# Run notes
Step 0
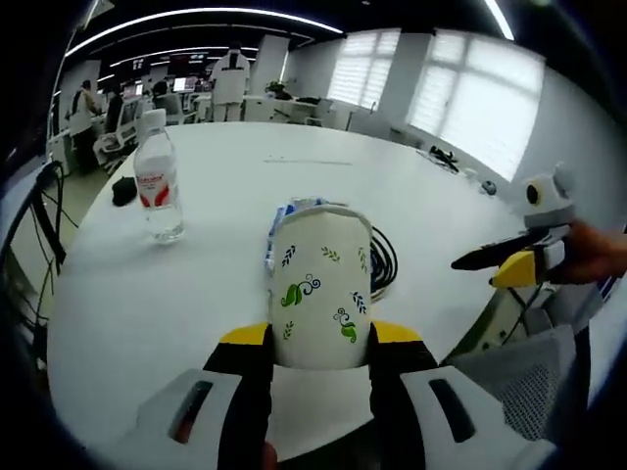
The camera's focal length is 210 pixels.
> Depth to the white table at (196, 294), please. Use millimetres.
About 196 millimetres
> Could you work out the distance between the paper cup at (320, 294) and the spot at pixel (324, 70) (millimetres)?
About 5748 millimetres
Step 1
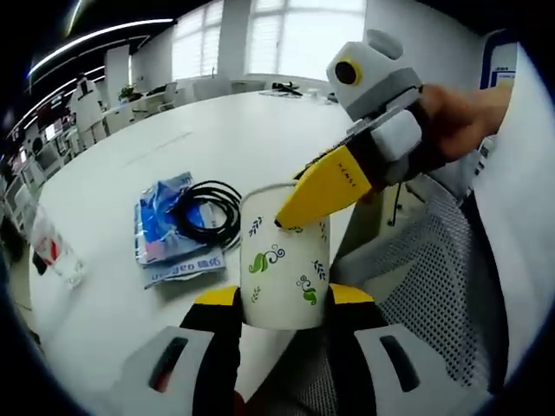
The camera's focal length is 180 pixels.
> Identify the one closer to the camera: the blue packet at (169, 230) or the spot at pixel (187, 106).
The blue packet at (169, 230)
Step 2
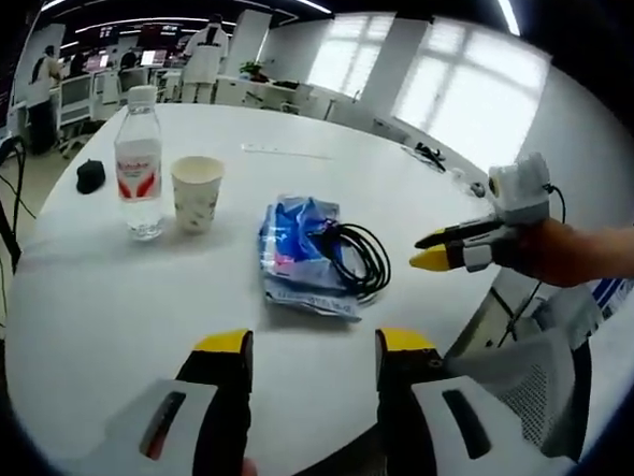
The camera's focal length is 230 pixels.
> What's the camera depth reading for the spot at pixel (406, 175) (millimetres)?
About 859 millimetres
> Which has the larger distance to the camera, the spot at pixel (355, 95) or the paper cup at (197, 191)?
The spot at pixel (355, 95)
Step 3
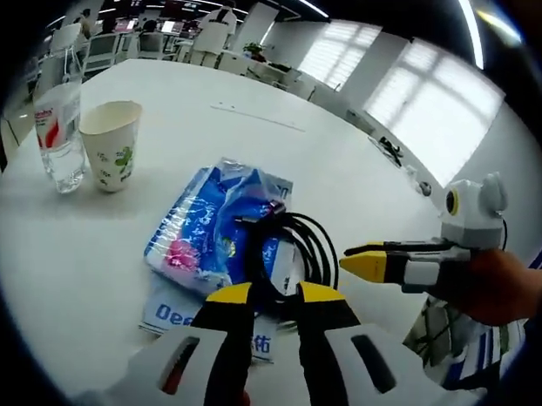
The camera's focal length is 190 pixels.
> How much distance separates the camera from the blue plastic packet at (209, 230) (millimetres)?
About 154 millimetres
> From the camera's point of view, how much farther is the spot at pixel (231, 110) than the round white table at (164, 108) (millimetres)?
About 113 millimetres
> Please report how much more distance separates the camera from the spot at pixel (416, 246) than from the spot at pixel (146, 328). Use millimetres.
About 74 millimetres
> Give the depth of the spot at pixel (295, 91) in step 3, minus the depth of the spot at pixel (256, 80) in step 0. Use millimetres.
-1526 millimetres
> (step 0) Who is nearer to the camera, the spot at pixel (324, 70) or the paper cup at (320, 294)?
The paper cup at (320, 294)
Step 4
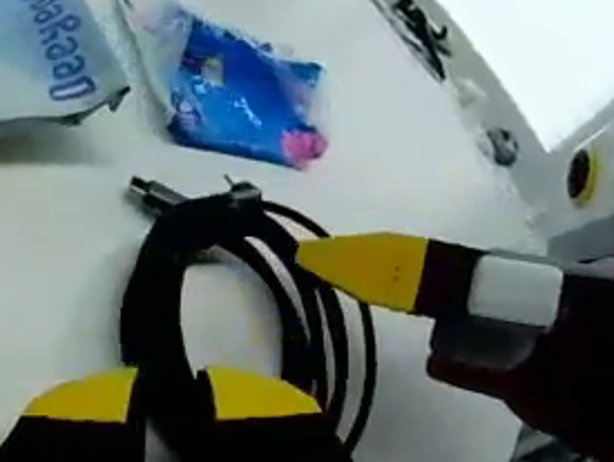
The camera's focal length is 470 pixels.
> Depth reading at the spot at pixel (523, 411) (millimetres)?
About 183 millimetres
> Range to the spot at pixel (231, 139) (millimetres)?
About 235 millimetres
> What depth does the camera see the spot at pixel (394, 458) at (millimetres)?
About 221 millimetres
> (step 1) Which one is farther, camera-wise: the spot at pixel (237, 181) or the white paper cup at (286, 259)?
The spot at pixel (237, 181)
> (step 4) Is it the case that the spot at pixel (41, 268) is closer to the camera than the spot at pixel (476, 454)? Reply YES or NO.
YES
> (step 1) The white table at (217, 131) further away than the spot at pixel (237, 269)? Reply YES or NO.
YES
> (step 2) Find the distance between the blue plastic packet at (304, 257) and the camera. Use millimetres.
About 251 millimetres
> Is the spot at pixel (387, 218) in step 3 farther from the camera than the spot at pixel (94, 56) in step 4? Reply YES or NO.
YES
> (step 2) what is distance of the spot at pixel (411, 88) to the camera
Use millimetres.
About 2409 millimetres
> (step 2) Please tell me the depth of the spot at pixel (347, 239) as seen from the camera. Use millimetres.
About 334 millimetres
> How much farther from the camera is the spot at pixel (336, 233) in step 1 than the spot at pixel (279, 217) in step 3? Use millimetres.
80 millimetres
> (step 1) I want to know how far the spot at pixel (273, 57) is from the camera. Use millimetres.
About 2098 millimetres
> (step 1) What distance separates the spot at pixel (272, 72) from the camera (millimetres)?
About 2255 millimetres
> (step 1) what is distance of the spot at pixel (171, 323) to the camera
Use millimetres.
About 146 millimetres
